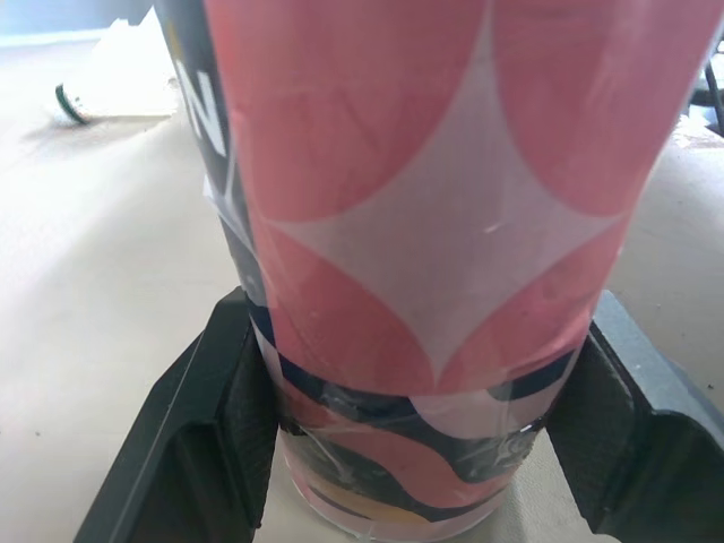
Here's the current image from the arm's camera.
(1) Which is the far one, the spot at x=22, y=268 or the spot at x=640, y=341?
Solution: The spot at x=22, y=268, by depth.
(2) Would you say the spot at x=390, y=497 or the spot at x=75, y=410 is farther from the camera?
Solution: That's the spot at x=75, y=410.
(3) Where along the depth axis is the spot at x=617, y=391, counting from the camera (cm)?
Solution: That's 6.0cm.
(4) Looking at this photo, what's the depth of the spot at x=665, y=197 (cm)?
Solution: It's about 17.4cm away.
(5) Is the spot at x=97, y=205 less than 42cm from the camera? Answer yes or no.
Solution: Yes
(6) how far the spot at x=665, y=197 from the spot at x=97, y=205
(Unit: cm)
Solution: Around 24.3cm.
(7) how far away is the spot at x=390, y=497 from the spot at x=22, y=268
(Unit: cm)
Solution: 16.7cm
